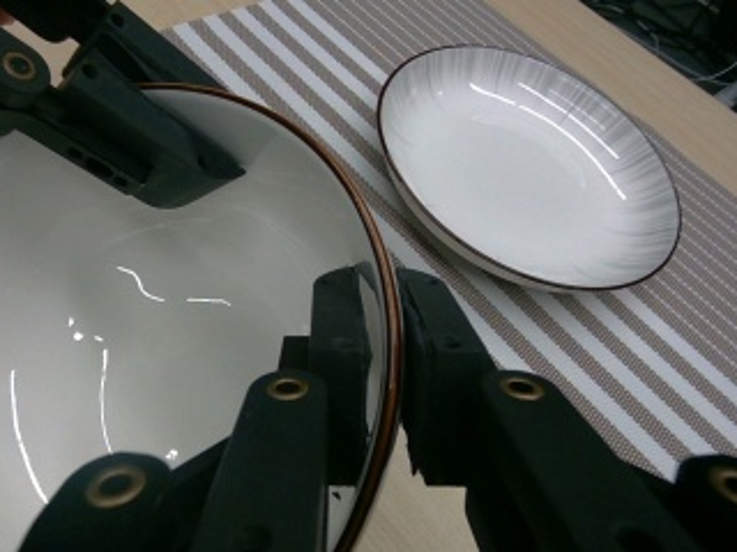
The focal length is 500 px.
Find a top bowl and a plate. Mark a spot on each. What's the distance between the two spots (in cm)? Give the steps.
Top bowl: at (526, 166), depth ~ 31.2 cm
Plate: at (72, 316), depth ~ 13.9 cm
Offset in the image plane ~ 20.9 cm
Depth offset = 31.2 - 13.9 = 17.3 cm
Total distance = sqrt(offset in the image plane**2 + depth offset**2) = sqrt(20.9**2 + 17.3**2) = 27.1 cm
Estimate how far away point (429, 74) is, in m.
0.312
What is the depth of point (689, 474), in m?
0.054
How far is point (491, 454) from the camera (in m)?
0.063
